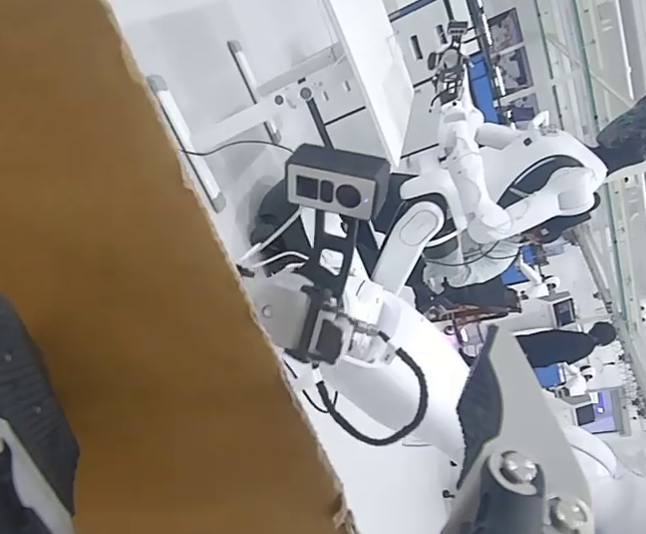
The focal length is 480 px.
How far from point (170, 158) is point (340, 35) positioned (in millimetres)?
1364

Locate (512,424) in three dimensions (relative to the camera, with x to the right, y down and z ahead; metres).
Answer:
(0.036, 0.030, 0.093)

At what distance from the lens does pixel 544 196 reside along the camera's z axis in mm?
1577

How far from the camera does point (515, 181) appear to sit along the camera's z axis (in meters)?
1.702

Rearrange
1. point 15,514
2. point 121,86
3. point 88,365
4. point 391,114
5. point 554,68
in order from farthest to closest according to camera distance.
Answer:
point 554,68 > point 391,114 > point 88,365 > point 121,86 > point 15,514

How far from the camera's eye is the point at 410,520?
9.492ft

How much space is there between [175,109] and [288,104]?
491 millimetres

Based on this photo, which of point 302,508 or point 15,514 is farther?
point 302,508

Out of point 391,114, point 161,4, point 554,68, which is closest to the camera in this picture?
point 391,114

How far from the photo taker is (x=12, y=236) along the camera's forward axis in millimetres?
106

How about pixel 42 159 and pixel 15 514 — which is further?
pixel 42 159

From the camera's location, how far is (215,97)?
6.667 feet

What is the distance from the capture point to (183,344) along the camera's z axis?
113 millimetres

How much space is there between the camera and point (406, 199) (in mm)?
1910

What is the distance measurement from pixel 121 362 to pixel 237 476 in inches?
1.84

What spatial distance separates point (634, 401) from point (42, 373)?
6.936 meters

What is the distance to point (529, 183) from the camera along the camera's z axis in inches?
65.81

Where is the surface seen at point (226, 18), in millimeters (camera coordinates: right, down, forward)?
(-461, -1189, 2315)

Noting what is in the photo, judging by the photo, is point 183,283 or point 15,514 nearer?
point 15,514

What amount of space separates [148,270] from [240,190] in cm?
187.8

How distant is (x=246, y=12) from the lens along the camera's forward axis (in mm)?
2509

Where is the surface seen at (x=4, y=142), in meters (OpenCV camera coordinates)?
(-0.071, -0.029, 0.099)

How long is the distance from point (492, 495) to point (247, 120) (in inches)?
61.05
